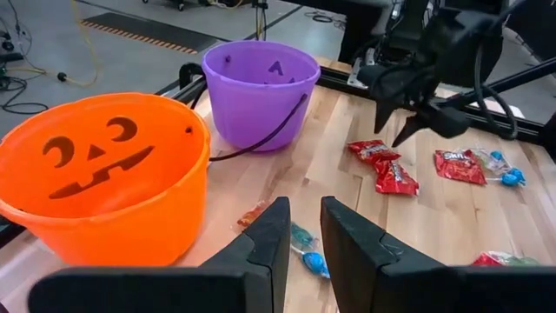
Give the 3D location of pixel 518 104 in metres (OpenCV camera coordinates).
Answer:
(2.433, -0.557, 2.847)

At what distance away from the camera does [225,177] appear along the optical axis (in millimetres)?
421

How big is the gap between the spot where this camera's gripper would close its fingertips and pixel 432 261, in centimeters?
5.3

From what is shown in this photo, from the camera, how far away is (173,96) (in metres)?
0.539

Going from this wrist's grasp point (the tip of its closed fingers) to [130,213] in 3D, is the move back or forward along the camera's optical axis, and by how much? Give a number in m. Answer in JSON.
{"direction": "forward", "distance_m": 0.090}

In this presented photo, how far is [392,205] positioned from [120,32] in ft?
11.533

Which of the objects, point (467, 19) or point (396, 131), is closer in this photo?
point (467, 19)

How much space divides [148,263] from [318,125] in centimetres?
39.1

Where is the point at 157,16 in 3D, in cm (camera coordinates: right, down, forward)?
(-156.1, -181.8, 354.6)

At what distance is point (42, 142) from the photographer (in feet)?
0.897

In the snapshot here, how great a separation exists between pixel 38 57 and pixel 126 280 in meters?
3.238

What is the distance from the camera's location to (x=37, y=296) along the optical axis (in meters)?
0.036

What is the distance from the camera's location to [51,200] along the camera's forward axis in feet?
0.935

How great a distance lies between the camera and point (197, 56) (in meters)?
2.786

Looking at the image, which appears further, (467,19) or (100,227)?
(467,19)

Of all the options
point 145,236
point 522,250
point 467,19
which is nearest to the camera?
point 145,236

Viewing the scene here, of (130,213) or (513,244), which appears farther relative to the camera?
(513,244)

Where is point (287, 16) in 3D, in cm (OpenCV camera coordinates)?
(9.6, -205.2, 401.9)

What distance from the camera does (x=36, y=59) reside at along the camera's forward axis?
2.352m

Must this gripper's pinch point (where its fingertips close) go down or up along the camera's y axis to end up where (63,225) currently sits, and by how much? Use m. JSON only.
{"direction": "down", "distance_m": 0.026}

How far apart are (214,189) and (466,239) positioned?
0.358 metres

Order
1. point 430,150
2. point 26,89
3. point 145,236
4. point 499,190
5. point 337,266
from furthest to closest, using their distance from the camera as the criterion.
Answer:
point 26,89 > point 430,150 > point 499,190 > point 145,236 > point 337,266

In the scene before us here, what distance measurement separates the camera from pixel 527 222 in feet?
1.396

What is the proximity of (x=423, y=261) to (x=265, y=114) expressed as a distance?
0.353 metres

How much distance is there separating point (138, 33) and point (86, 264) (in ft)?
11.363

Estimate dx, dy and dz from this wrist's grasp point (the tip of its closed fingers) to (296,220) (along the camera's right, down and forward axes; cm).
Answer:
(1.2, 6.3, 26.9)

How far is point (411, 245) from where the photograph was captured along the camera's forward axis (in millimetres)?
370
